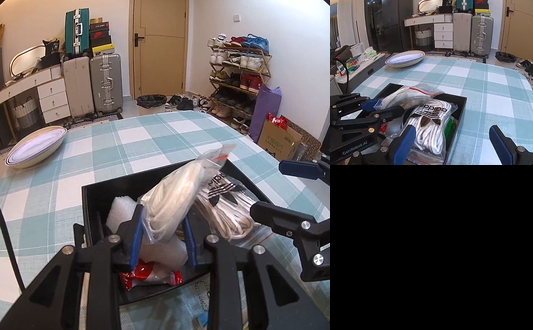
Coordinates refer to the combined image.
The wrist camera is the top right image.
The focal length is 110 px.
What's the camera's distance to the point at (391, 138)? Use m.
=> 0.13 m.
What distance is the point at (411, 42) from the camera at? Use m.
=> 2.33 m.
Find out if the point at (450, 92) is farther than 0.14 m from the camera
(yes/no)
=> Yes.
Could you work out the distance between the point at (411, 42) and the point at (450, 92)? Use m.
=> 2.28 m.
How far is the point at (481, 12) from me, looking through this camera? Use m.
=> 1.41 m.
